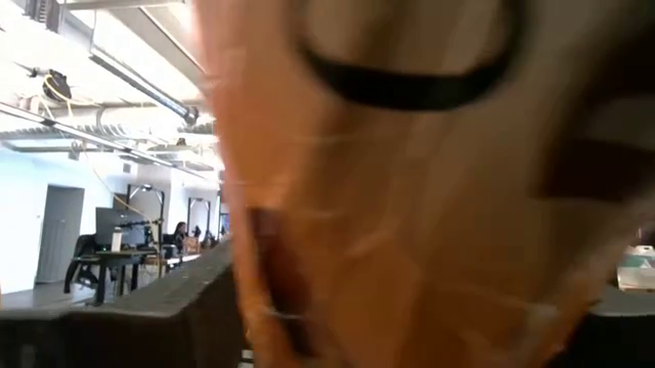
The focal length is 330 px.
depth margin pixel column 73, row 191 over pixel column 126, row 65 (m) = 1.59
pixel column 49, row 16 depth (from camera) (m) = 2.48
z offset pixel column 121, row 136 from pixel column 58, row 74 (m) = 1.07
pixel column 58, row 74 ↔ pixel column 126, row 65 distance (m) = 0.95
pixel column 85, row 151 camera depth (m) = 4.93
measured depth of pixel column 34, row 274 (m) = 4.58
pixel column 73, row 191 to pixel column 49, row 16 straight line (m) = 3.22
